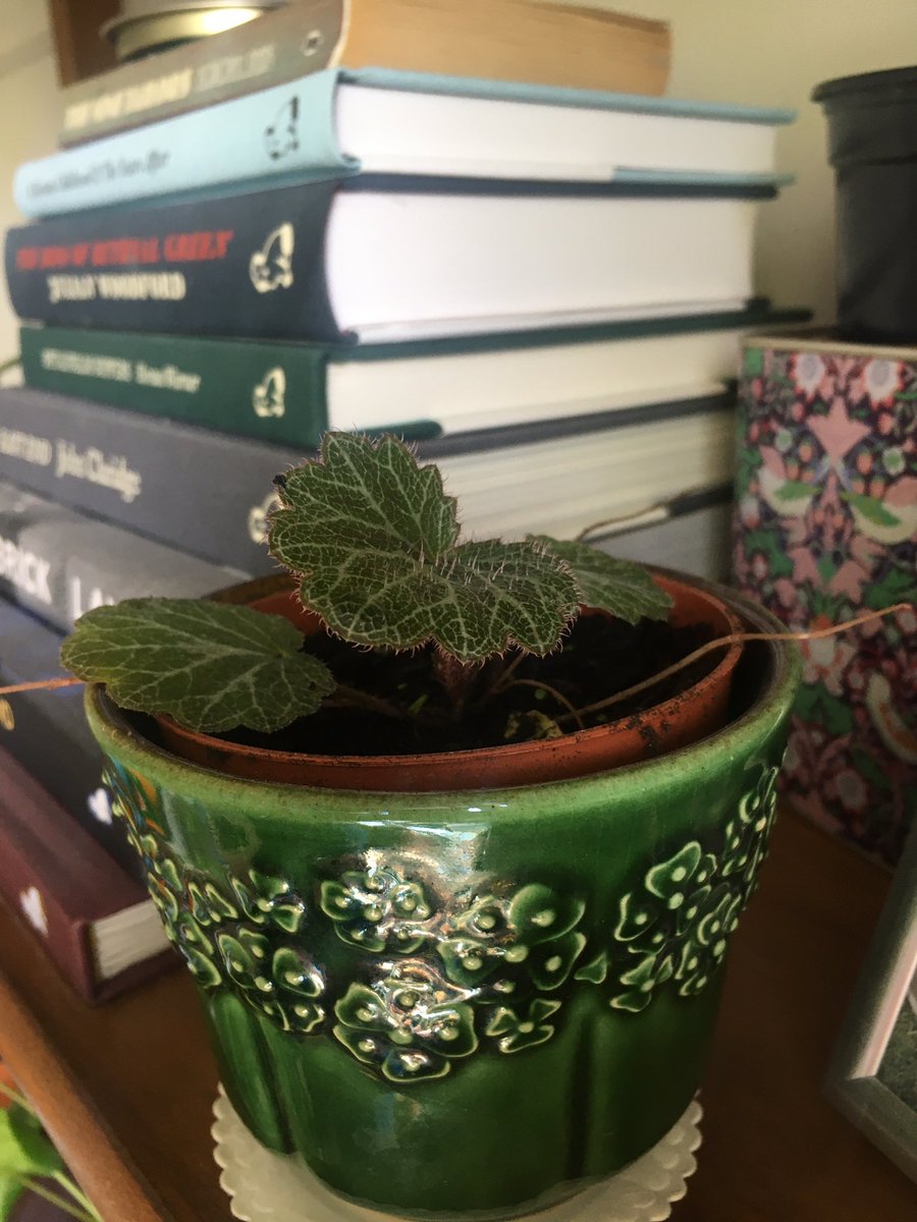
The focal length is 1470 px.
- the surface at (824, 743) depth value: 38.9 cm
- the terracotta inner pot @ (485, 760)–the light blue book @ (411, 143) distance: 16.6 cm
- the light blue book @ (411, 143) camera range: 33.4 cm
